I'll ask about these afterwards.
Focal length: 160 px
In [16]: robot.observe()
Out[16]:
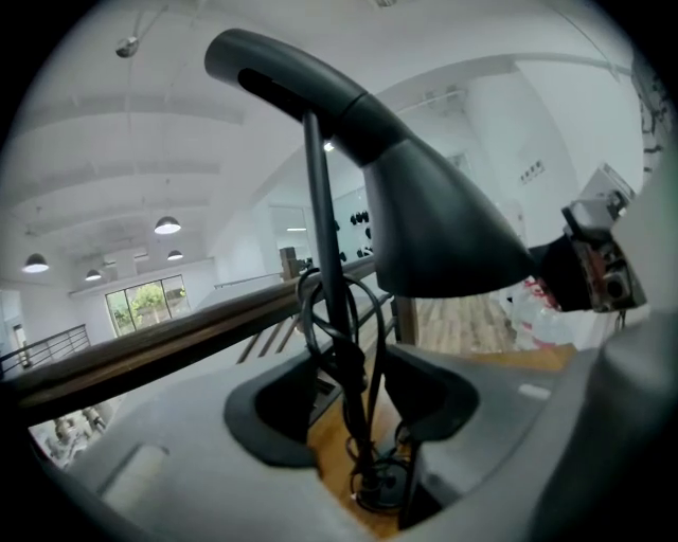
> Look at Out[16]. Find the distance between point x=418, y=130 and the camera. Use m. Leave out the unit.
2.25
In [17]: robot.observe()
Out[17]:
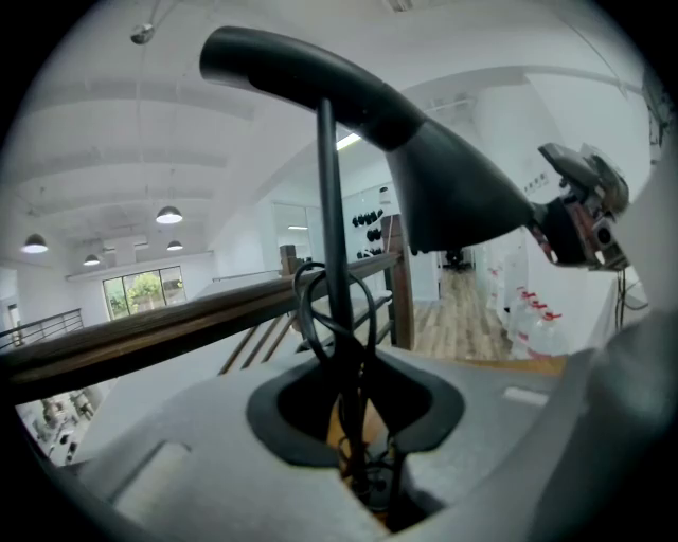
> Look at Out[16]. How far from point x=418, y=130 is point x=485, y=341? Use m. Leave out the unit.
3.46
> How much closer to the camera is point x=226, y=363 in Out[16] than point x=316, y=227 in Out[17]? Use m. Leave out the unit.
2.61
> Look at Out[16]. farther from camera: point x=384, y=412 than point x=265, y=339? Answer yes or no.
No
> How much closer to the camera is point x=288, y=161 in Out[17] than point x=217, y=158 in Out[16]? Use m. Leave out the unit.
0.85
